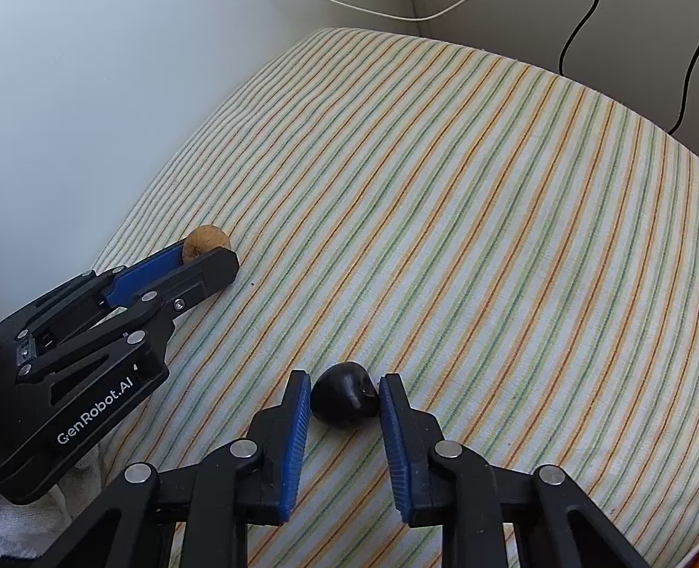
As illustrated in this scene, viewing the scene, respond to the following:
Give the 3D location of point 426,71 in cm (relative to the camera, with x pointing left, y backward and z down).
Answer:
(-4.5, -17.1, -12.4)

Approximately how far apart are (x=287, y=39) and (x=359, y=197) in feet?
0.630

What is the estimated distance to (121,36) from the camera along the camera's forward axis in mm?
137

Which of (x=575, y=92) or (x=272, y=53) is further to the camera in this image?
(x=272, y=53)

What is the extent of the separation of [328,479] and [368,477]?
1.4 centimetres

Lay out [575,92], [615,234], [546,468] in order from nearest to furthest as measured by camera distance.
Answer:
[546,468] < [615,234] < [575,92]

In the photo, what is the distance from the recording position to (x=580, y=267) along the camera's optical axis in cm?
11.1

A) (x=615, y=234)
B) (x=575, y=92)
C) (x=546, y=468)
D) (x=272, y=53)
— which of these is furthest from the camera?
(x=272, y=53)

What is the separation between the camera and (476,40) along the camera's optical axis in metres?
0.284

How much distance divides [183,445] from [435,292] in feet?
0.405

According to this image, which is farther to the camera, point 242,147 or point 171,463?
point 242,147

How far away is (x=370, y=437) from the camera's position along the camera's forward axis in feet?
0.368

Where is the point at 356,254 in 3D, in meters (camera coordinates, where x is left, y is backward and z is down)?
(-0.003, -0.139, -0.012)

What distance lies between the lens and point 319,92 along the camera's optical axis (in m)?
0.189

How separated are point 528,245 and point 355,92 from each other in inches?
5.08

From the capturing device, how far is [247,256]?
15.5cm

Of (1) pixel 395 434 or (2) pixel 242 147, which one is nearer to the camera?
(1) pixel 395 434

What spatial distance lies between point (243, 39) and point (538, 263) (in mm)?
248

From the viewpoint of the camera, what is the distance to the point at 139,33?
5.72 inches

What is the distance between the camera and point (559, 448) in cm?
9.2

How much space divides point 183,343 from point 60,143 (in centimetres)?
15.3

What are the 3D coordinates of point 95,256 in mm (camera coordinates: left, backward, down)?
(185, -204, -22)

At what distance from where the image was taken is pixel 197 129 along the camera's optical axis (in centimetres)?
21.4
